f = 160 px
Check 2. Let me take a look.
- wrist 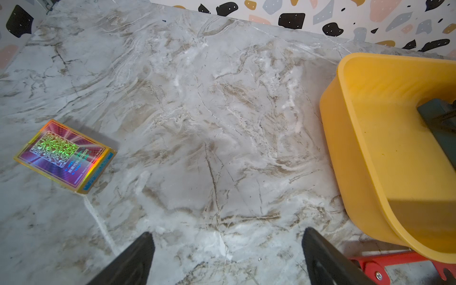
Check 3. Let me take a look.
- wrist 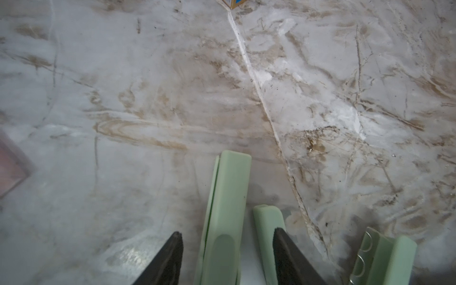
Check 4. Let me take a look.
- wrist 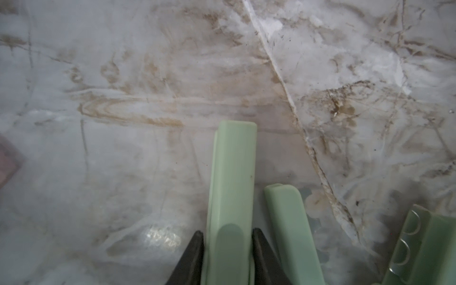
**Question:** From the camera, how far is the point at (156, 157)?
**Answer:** 112 millimeters.

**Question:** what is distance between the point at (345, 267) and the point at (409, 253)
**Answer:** 40 millimeters.

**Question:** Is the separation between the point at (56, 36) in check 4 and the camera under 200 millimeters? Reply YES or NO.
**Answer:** YES.

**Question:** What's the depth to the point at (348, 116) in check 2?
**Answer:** 191 millimeters.

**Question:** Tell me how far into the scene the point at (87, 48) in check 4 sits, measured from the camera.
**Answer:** 124 millimeters.

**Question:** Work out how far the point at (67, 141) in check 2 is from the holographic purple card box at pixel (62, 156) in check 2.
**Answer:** 17 millimeters.

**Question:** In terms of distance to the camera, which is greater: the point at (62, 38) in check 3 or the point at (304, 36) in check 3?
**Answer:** The point at (304, 36) in check 3.

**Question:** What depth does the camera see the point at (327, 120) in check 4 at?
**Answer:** 121 millimeters.

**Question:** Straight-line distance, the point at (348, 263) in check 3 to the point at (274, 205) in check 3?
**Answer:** 76 millimeters.

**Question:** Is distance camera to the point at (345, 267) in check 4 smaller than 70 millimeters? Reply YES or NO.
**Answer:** NO.

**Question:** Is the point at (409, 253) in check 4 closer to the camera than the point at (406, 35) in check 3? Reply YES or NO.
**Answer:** YES.

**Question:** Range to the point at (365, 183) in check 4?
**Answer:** 115 millimeters.

